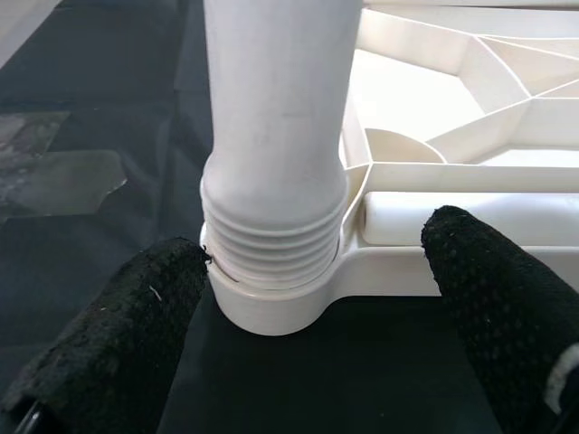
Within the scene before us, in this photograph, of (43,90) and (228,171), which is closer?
(228,171)

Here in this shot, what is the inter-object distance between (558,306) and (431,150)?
0.138 meters

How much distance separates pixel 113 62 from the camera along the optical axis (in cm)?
29.8

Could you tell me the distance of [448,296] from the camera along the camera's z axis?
0.089 metres

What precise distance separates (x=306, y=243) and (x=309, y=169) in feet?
0.085

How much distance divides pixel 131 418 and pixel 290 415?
88 mm

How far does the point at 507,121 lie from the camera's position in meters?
0.236

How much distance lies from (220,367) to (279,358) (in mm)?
23

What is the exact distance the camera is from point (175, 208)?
197mm

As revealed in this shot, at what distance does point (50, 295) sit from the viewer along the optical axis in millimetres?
159

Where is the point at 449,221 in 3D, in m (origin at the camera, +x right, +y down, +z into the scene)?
(0.036, 0.000, 0.091)

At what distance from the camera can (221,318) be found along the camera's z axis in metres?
0.158

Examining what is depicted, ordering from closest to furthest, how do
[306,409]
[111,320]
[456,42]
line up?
[111,320]
[306,409]
[456,42]

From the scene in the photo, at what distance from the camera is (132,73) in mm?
288

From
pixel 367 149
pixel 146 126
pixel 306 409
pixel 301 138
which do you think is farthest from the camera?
pixel 146 126

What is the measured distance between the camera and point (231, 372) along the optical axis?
0.471 feet

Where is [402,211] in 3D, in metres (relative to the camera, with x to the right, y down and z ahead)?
(0.046, -0.004, 0.170)

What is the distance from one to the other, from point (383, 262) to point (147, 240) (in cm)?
11.5

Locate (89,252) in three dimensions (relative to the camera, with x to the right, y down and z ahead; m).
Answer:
(-0.103, 0.015, 0.175)

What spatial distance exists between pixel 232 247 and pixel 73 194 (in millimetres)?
134

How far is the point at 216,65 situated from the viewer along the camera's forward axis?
8.7 cm

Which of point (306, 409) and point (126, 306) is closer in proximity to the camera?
point (126, 306)

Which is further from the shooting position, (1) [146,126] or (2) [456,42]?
(2) [456,42]
